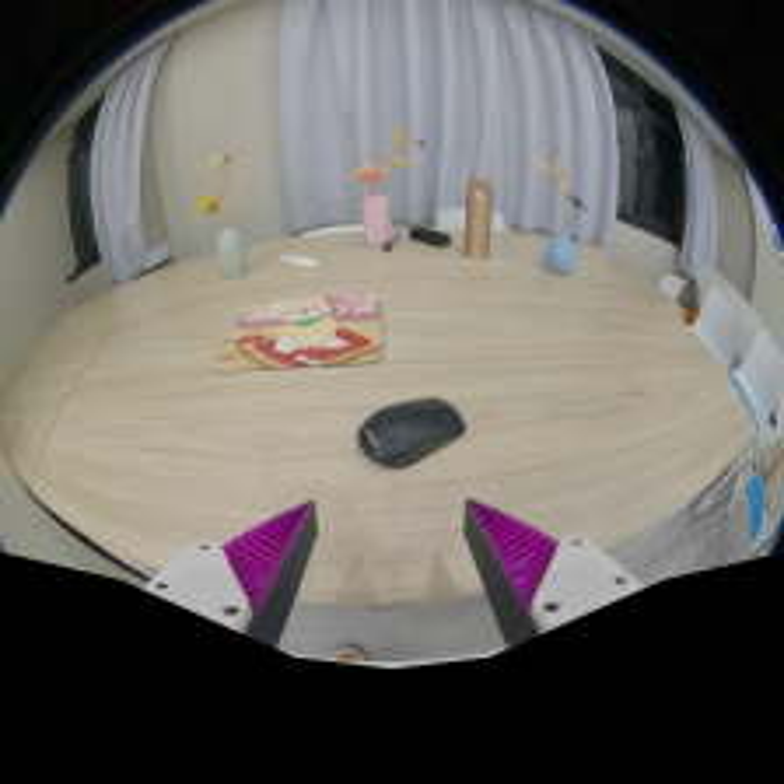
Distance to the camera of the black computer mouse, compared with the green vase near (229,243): closer.
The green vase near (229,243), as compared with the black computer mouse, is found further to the left in the image.
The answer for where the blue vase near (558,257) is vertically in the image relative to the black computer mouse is up.
